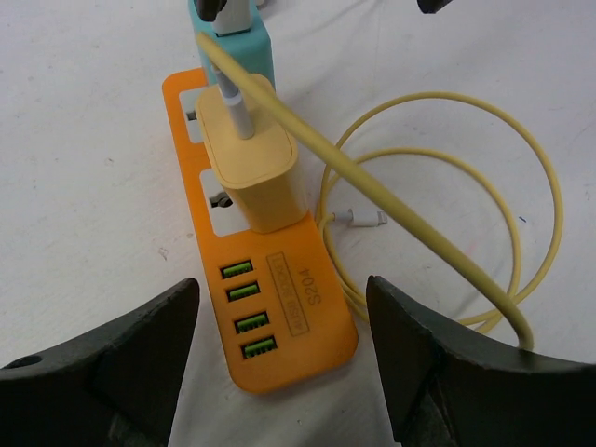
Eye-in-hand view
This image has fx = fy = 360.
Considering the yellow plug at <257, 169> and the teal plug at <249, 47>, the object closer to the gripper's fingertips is the yellow plug.
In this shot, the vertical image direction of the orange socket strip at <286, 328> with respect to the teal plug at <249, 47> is down.
